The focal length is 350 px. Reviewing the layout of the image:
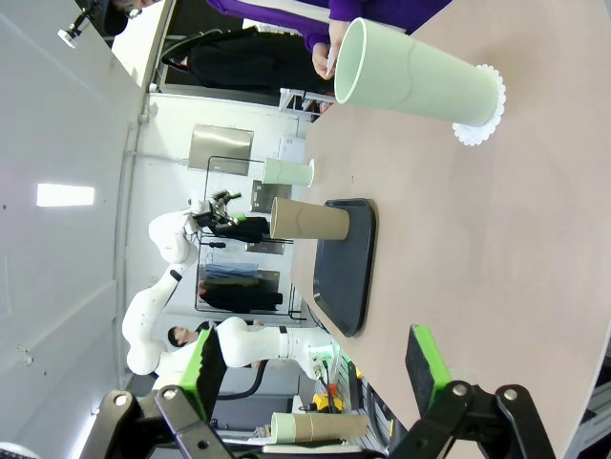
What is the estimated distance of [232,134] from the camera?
14.530ft

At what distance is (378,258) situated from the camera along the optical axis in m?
0.57

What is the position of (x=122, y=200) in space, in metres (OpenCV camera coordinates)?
(-2.375, -0.482, 3.926)

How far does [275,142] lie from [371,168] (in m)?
4.14

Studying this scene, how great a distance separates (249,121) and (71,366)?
12.036 feet

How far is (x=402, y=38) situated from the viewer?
0.878 ft

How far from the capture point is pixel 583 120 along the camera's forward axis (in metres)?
0.20

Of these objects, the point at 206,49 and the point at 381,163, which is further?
the point at 206,49

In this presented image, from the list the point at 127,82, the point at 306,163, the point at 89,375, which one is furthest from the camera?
the point at 127,82

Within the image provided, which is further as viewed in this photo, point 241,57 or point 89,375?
point 89,375

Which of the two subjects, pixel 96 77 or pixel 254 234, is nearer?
pixel 96 77

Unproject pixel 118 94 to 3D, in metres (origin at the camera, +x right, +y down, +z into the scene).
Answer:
(-2.201, -1.653, 3.318)

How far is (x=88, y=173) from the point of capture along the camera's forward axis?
2.90m

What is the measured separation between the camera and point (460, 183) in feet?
1.21

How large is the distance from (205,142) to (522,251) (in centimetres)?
456.9

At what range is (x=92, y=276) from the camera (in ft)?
10.40

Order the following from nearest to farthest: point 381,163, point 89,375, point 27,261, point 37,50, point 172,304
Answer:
point 381,163, point 37,50, point 27,261, point 89,375, point 172,304

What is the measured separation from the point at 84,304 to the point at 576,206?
12.360 ft

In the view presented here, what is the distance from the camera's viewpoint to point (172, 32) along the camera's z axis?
3961mm

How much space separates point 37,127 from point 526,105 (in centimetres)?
281.9

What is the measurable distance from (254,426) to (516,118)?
18.454 ft

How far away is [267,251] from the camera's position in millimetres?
4442

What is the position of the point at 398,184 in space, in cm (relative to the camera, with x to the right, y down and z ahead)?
(13.6, -8.5, 52.3)
